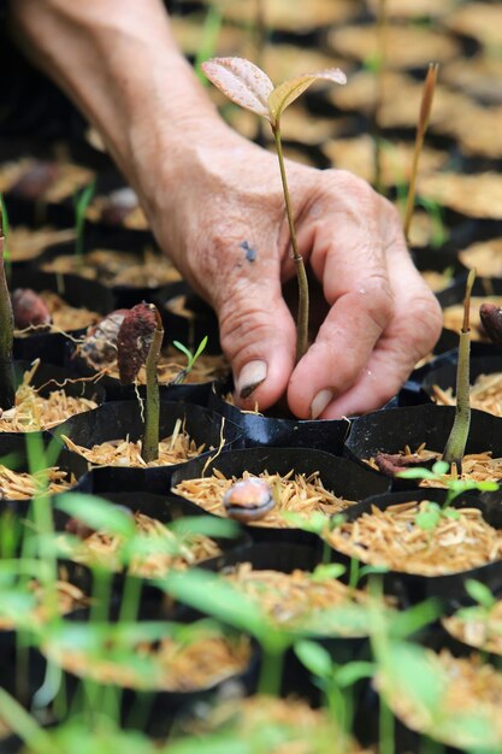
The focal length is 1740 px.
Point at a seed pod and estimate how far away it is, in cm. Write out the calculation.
Position in the image: (135, 340)
Edge pixels: (123, 384), (145, 302)
Size in the image = √((145 - 123)² + (384 - 302)²) = 85 px
Physical size ≈ 4.2 cm
Depth = focal length · physical size / size in the image = 1740 · 4.2 / 85 = 86.0 cm
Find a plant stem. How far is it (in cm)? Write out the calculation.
Position in the image: (296, 257)
Edge pixels: (277, 124), (299, 360)
Size in the image = √((299 - 277)² + (360 - 124)²) = 237 px
Physical size ≈ 11.8 cm
Depth = focal length · physical size / size in the image = 1740 · 11.8 / 237 = 86.6 cm
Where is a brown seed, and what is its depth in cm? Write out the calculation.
Position in the image: (248, 500)
Edge pixels: (225, 508), (271, 492)
Size in the image = √((271 - 225)² + (508 - 492)²) = 49 px
Physical size ≈ 2.2 cm
Depth = focal length · physical size / size in the image = 1740 · 2.2 / 49 = 78.1 cm
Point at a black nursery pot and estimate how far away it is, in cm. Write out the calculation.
Position in the image: (284, 464)
Edge pixels: (173, 473), (388, 486)
Size in the image = √((388 - 173)² + (486 - 473)²) = 215 px
Physical size ≈ 10.3 cm
Depth = focal length · physical size / size in the image = 1740 · 10.3 / 215 = 83.4 cm
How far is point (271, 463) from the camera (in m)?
0.843
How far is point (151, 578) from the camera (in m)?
0.742
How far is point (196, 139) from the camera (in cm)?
96.4
